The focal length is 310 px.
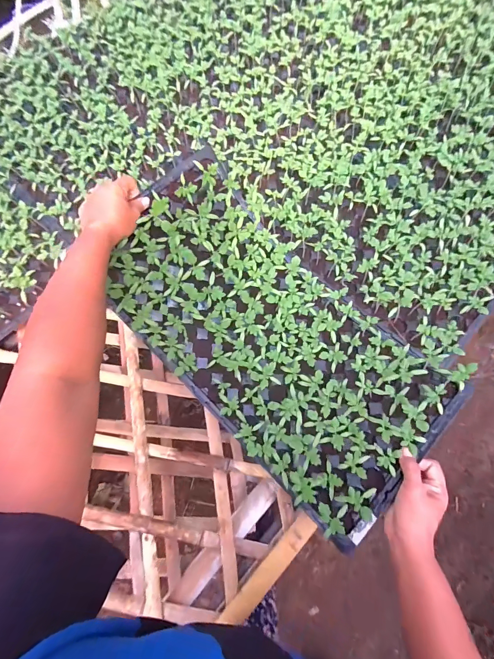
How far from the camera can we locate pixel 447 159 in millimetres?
595

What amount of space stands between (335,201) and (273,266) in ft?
0.614

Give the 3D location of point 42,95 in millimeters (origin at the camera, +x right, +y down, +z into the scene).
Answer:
(-444, -509, 674)

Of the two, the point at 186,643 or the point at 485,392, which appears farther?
the point at 485,392

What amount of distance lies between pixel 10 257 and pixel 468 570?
1.607 m

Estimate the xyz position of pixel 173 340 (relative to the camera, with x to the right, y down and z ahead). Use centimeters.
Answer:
(-11.3, 1.7, 47.2)

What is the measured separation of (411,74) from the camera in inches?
26.47

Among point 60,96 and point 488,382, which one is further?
point 488,382

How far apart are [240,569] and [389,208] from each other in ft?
2.147

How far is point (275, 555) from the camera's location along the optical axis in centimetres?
45.7

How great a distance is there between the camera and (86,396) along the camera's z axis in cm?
28.8

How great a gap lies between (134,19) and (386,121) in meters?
0.643

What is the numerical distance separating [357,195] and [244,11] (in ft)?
1.886

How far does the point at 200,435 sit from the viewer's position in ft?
1.983

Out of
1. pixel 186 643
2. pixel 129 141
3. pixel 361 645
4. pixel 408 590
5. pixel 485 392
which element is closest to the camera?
pixel 186 643

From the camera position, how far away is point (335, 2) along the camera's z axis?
0.749 meters

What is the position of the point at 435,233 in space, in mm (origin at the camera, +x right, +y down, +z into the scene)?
(331, -168, 544)

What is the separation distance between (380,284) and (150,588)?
1.921 ft

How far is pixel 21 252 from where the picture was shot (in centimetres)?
56.4

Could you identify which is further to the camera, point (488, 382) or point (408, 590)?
point (488, 382)

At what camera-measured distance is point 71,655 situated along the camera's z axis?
15.6cm

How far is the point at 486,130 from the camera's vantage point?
633mm

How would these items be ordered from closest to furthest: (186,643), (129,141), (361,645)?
(186,643) < (129,141) < (361,645)
